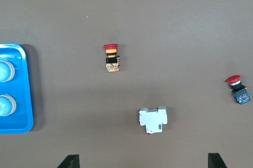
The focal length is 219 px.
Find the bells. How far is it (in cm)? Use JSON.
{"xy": [1, 71], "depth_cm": 61.2}
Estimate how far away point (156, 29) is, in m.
0.62
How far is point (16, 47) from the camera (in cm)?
60.6
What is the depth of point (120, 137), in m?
0.66
